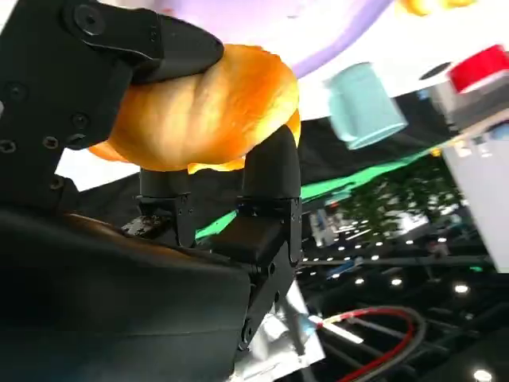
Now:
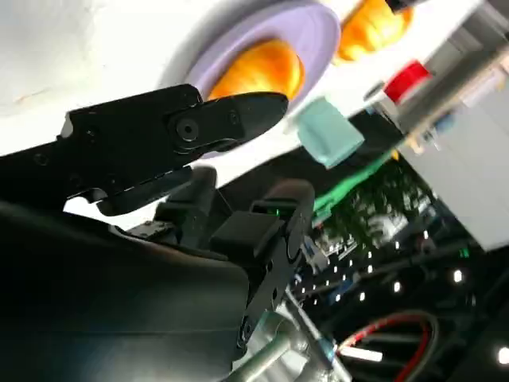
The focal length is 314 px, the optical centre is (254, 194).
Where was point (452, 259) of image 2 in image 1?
[460, 270]
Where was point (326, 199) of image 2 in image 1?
[346, 181]
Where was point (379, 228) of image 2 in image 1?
[396, 220]
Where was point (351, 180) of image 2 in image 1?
[379, 167]
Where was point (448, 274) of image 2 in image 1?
[452, 283]
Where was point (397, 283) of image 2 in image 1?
[396, 278]
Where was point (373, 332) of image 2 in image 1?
[360, 316]
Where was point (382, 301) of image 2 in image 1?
[377, 290]
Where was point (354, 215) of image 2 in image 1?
[373, 201]
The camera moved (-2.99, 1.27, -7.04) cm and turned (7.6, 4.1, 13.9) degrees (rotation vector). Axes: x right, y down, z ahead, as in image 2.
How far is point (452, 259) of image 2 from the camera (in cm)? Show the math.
Same point in image 1: (460, 270)
Lens distortion: small
With the camera's turn undone = (460, 270) rotated by (-7.6, -4.1, -13.9) degrees = (452, 262)
Parallax in y = 262 - 259 = 3 px, too small to triangulate
Estimated depth ≈ 408.1 cm
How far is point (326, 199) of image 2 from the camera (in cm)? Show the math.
Same point in image 1: (346, 181)
Lens distortion: small
With the camera's turn undone = (346, 181) rotated by (-7.6, -4.1, -13.9) degrees = (321, 204)
Parallax in x = 321 - 326 = -5 px, too small to triangulate
Estimated depth ≈ 106.9 cm
